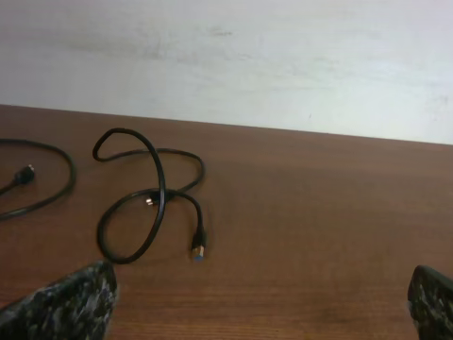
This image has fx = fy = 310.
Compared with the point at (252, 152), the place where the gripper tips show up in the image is lower.
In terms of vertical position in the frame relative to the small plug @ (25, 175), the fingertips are further down.
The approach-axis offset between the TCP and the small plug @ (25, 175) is 0.27 meters.
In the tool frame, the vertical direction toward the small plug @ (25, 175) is down.
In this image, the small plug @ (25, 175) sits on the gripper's left.
